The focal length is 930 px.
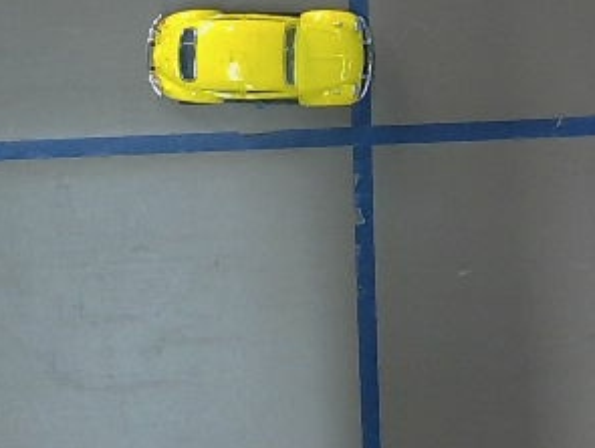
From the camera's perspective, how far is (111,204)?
0.486 metres

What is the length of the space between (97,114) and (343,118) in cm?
12.8

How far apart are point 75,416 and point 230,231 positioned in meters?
0.131

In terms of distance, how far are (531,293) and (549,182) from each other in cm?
5.9

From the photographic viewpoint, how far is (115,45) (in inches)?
18.70

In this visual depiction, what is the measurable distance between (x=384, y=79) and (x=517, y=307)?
0.454 ft

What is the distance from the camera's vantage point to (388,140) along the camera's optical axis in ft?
1.587

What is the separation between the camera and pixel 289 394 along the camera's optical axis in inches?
19.74

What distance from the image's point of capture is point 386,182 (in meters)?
0.487

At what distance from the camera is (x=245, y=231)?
489 millimetres

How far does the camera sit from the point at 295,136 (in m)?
0.483

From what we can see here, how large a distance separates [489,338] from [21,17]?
0.971 feet

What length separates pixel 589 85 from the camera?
48.3 cm

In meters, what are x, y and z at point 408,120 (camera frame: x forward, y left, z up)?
(0.483, -0.057, 0.054)

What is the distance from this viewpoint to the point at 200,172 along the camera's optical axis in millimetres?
485

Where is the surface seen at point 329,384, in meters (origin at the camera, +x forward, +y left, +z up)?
(0.501, -0.017, -0.085)

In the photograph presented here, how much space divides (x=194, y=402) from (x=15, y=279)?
11.6 centimetres

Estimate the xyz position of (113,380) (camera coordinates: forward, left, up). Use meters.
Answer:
(0.499, 0.098, -0.083)
